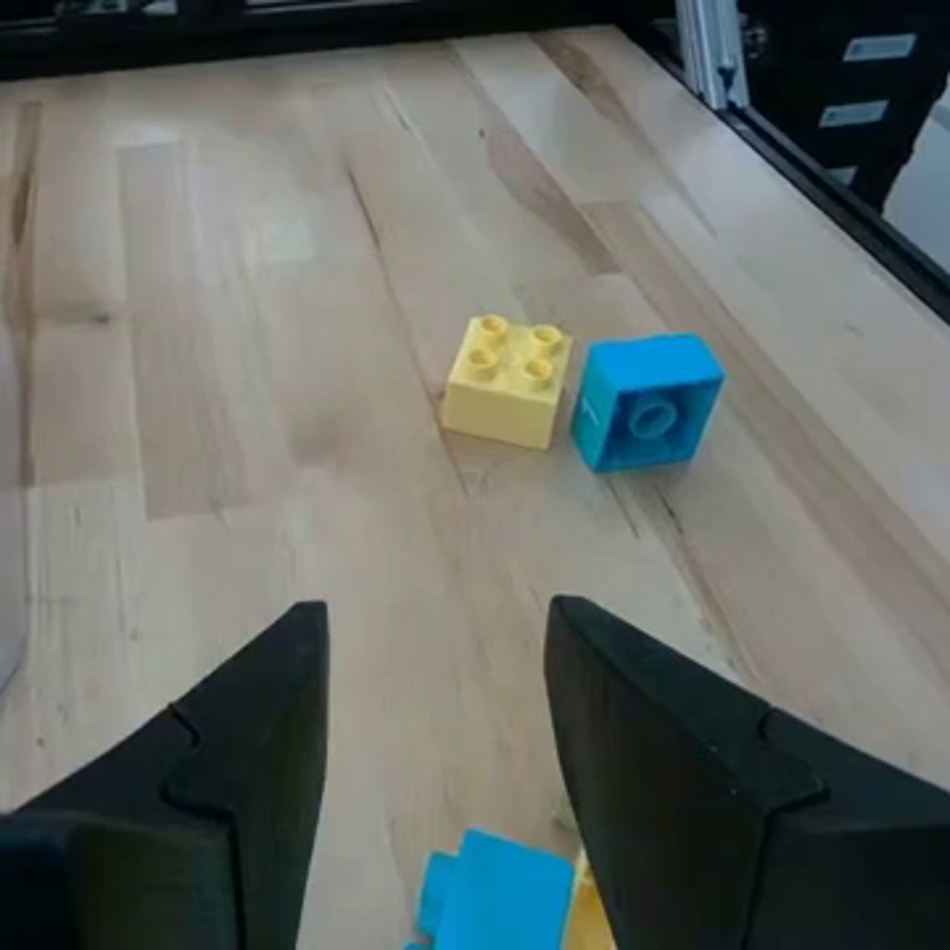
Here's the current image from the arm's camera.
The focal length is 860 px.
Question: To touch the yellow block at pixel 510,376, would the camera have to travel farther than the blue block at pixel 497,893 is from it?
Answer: yes

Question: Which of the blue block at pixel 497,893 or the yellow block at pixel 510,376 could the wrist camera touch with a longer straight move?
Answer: the yellow block

